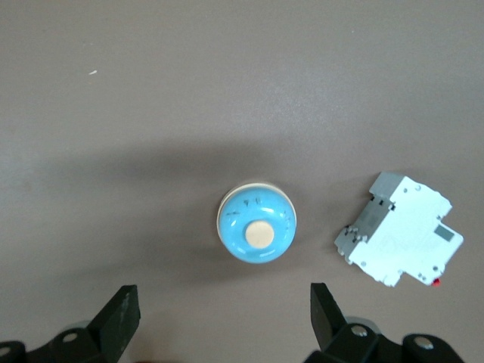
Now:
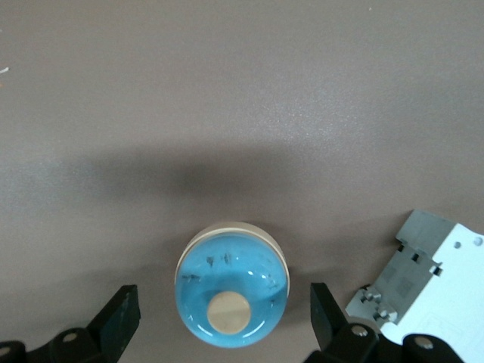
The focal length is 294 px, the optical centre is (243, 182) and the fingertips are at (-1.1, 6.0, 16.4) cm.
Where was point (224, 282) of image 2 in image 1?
[257, 215]
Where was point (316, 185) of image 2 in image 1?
[314, 155]
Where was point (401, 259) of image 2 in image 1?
[372, 205]
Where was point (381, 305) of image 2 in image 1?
[357, 234]
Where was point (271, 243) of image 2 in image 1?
[283, 194]
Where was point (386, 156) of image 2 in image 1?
[363, 134]
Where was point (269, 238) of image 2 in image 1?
[282, 191]
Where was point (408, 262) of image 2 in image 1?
[376, 206]
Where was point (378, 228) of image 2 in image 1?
[357, 185]
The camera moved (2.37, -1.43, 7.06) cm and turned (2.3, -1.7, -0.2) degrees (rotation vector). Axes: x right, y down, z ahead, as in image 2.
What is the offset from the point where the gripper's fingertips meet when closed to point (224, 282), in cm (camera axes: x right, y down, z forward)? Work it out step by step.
Same point in image 1: (257, 215)
Lens distortion: small
Corrected for the turn = (257, 215) rotated by (-2.3, 1.7, 0.2) degrees = (266, 227)
Parallax in y = 227 - 282 = -55 px
Pixels from centre = 227 - 182 = 45 px
Depth = (focal length * move down - pixels from centre * move ahead) / parallax = (294 * (-1.43) - 45 * 7.06) / (-55) = (-420.42 - 317.7) / (-55) = -738.12 / (-55) = 13.4 cm
Right of the camera = (x - centre x) * depth / focal length = (224 - 243) * 13.4 / 294 = -0.9 cm
Down from the camera = (y - centre y) * depth / focal length = (282 - 182) * 13.4 / 294 = 4.6 cm
From the fingertips = (right, down, depth) - fingertips = (-0.9, 4.6, 13.4) - (-1.1, 6.0, 16.4) = (0.2, -1.4, -3.0) cm
Between the fingers? maybe
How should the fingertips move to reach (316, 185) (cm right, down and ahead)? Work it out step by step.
Same point in image 1: (314, 155)
Lens distortion: small
Corrected for the turn = (314, 155) rotated by (-2.3, 1.7, 0.2) degrees = (323, 167)
Parallax in y = 167 - 185 = -18 px
Pixels from centre = 167 - 182 = -15 px
Depth = (focal length * move down - pixels from centre * move ahead) / parallax = (294 * (-1.43) - (-15) * 7.06) / (-18) = (-420.42 - (-105.9)) / (-18) = -314.52 / (-18) = 17.5 cm
Right of the camera = (x - centre x) * depth / focal length = (316 - 243) * 17.5 / 294 = 4.3 cm
Down from the camera = (y - centre y) * depth / focal length = (185 - 182) * 17.5 / 294 = 0.2 cm
From the fingertips = (right, down, depth) - fingertips = (4.3, 0.2, 17.5) - (-1.1, 6.0, 16.4) = (5.4, -5.8, 1.1) cm
Between the fingers? no
